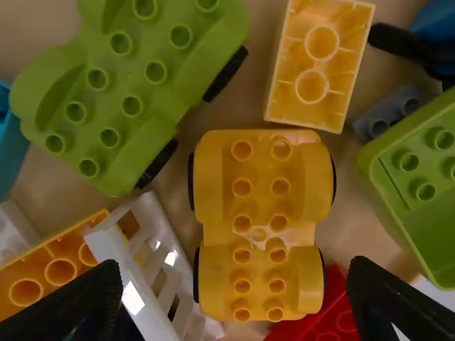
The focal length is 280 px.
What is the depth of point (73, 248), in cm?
12.8
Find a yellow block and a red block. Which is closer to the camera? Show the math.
Yellow block: at (320, 64), depth ≈ 11.2 cm
Red block: at (328, 316), depth ≈ 13.9 cm
Depths: 11.2 < 13.9
Answer: yellow block
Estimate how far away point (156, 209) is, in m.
0.141
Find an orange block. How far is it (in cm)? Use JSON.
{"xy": [53, 273], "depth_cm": 12.6}
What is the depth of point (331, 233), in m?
0.151
